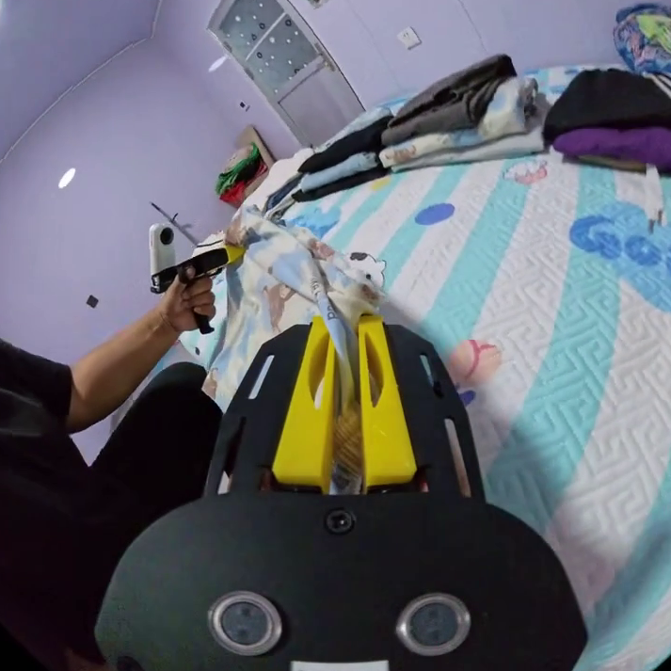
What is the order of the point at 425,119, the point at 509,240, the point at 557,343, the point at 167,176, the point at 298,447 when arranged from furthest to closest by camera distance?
1. the point at 167,176
2. the point at 425,119
3. the point at 509,240
4. the point at 557,343
5. the point at 298,447

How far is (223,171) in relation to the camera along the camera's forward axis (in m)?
2.32

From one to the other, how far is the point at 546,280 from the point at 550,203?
171 mm

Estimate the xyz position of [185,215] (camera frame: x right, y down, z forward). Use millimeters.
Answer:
(-1613, -1258, 2420)

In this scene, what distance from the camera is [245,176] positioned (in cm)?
230.2

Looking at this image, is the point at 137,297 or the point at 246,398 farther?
the point at 137,297

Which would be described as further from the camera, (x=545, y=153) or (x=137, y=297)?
(x=137, y=297)

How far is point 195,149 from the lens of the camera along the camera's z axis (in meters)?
2.23

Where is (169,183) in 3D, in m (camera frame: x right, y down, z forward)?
(-1.765, -1.567, 2.219)

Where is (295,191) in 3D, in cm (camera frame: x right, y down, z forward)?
(-15.3, -53.9, 91.0)

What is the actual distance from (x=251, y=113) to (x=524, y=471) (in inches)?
120.92

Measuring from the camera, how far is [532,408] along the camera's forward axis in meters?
0.20

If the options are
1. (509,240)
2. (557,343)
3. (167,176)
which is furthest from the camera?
(167,176)

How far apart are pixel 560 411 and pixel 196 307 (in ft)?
1.66

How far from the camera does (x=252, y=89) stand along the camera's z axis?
1.72 meters

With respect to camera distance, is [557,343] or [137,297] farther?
[137,297]

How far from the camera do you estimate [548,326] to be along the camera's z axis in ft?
0.75

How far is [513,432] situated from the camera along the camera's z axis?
7.96 inches

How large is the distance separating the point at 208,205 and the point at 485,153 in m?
2.87

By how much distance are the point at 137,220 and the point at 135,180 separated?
17.20 inches

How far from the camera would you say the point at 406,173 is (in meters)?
0.61

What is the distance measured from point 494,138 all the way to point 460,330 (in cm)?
46.6

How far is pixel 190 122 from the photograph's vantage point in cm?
207.8
